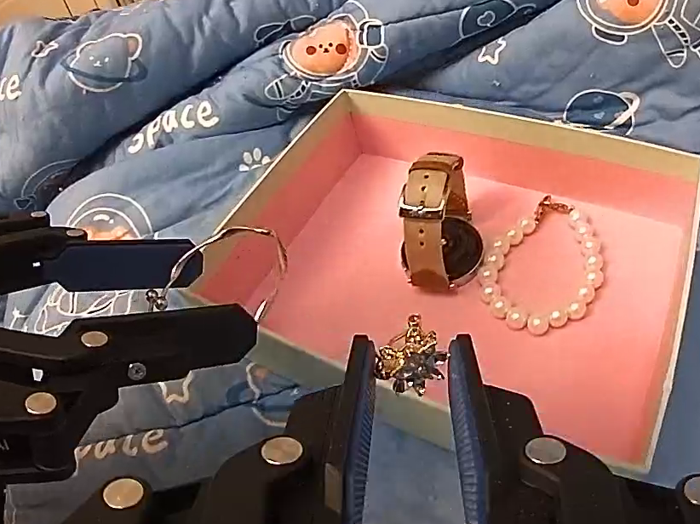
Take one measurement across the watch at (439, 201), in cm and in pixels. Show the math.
Real span ~ 6.4 cm
Endpoints: (438, 153), (443, 291)
Span in the image = sqrt((443 - 438)**2 + (291 - 153)**2) = 138 px
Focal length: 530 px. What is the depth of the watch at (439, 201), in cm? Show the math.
Depth = focal length * real span / span in the image = 530 * 6.4 / 138 = 24.6 cm
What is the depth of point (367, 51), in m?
0.323
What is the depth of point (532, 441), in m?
0.081
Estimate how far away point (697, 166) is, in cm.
21.8
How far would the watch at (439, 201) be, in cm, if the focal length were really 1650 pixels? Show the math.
Depth = focal length * real span / span in the image = 1650 * 6.4 / 138 = 76.5 cm
